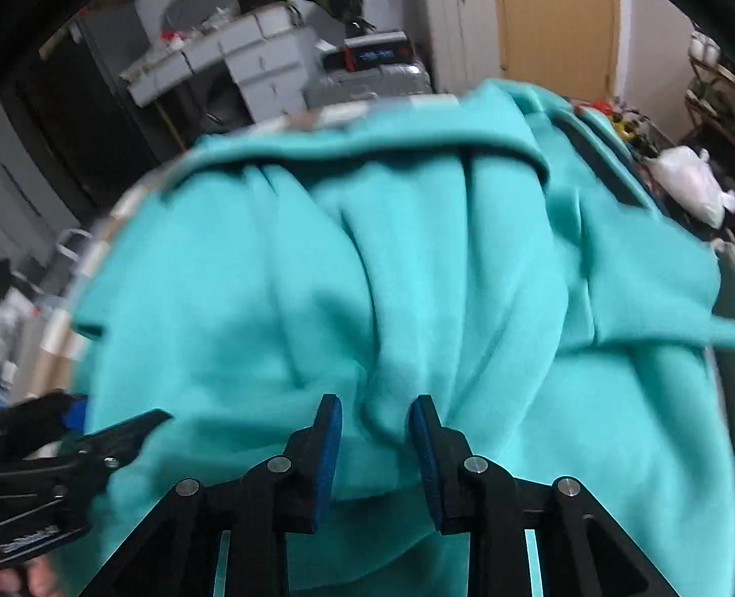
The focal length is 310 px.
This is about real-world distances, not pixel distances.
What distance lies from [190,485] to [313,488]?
0.034 meters

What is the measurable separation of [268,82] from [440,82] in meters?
0.699

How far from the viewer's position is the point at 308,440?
87 millimetres

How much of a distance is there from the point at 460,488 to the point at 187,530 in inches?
2.74

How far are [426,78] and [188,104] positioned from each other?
47.31 inches

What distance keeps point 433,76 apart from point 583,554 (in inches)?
53.09

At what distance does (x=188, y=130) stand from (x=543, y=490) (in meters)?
1.877

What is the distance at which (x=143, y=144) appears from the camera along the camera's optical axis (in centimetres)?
119.0

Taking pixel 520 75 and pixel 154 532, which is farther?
pixel 520 75

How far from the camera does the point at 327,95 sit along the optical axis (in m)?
0.937

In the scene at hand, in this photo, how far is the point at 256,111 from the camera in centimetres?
115.7

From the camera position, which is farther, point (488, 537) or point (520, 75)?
point (520, 75)

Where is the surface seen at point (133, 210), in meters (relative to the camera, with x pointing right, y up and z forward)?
(-0.371, 0.149, 0.380)

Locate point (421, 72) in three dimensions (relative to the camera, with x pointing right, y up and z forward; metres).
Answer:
(0.177, 0.779, 0.850)

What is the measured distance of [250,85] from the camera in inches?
41.21

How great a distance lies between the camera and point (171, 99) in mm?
1124

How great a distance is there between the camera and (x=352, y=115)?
14.12 inches

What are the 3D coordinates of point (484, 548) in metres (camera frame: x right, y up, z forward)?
(0.024, -0.051, 0.045)

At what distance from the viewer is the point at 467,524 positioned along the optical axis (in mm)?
59

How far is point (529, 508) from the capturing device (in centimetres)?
5.7

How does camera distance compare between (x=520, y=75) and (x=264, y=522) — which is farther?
(x=520, y=75)
